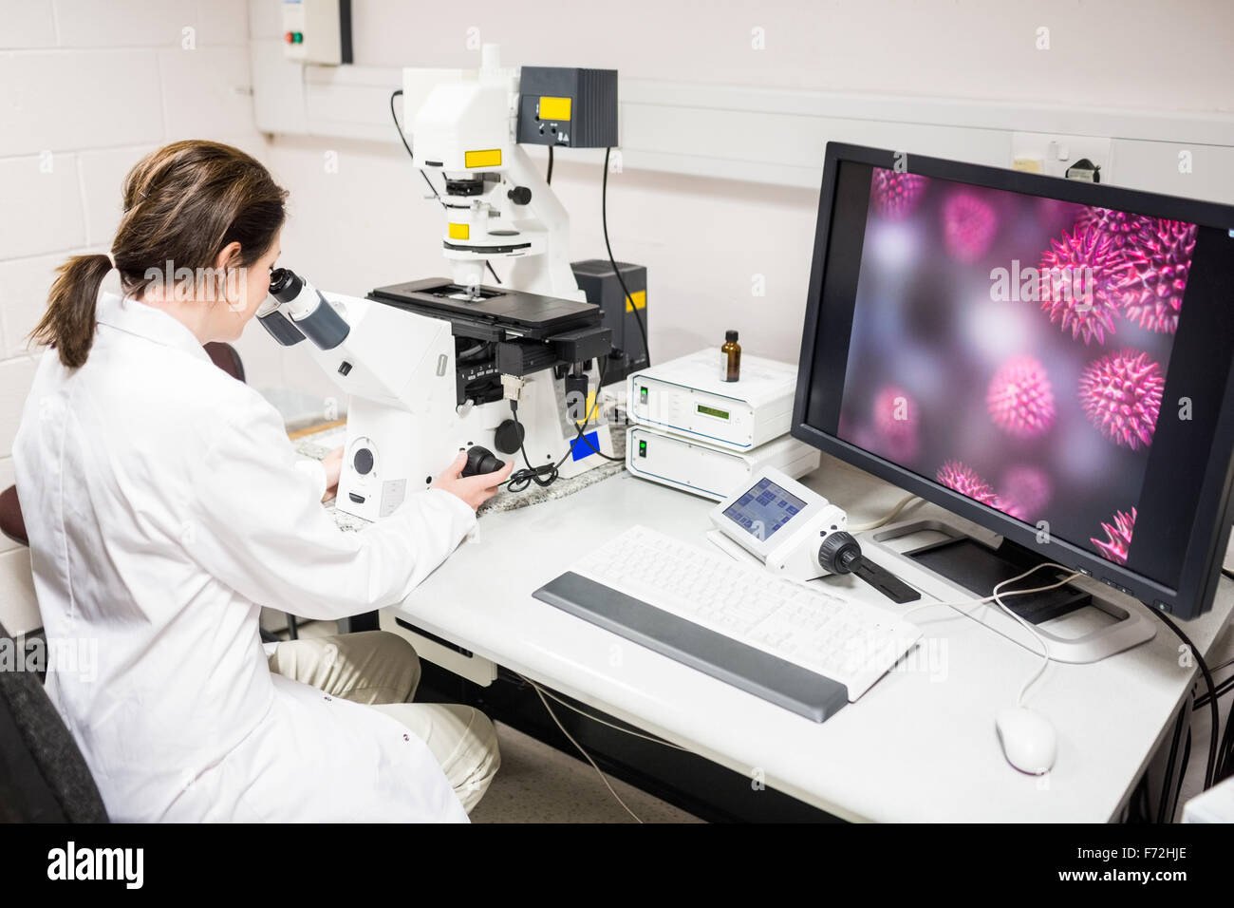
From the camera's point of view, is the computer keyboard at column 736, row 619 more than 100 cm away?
yep
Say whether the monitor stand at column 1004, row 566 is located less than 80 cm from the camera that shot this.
nope
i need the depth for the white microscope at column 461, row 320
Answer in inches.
Roughly 79.6 in from the viewpoint.
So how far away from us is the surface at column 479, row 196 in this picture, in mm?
Close to 2062 mm.
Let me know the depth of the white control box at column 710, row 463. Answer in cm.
Roughly 209.7 cm.
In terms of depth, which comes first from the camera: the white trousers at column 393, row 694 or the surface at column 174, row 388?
The surface at column 174, row 388 is closer to the camera.
